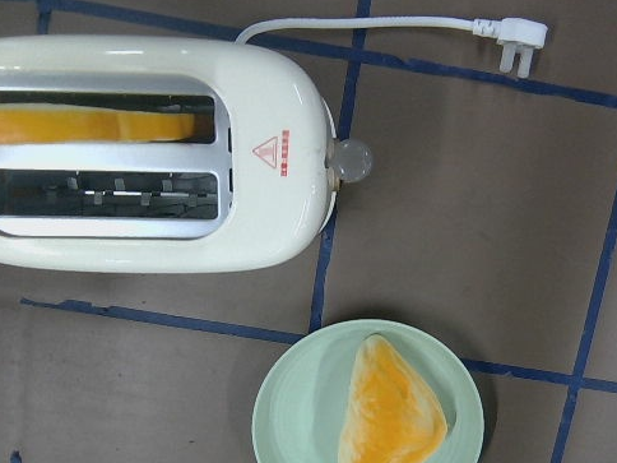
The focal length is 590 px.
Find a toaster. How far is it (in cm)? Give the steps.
Location: (231, 198)
Edges: (161, 37), (161, 272)
Apparent size = 272 - 37 = 235 px
Real size: about 12.5 cm
Depth = focal length * real size / apparent size = 590 * 12.5 / 235 = 31.4 cm
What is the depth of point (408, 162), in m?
0.48
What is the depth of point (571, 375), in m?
0.52
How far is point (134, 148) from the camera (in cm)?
32.1
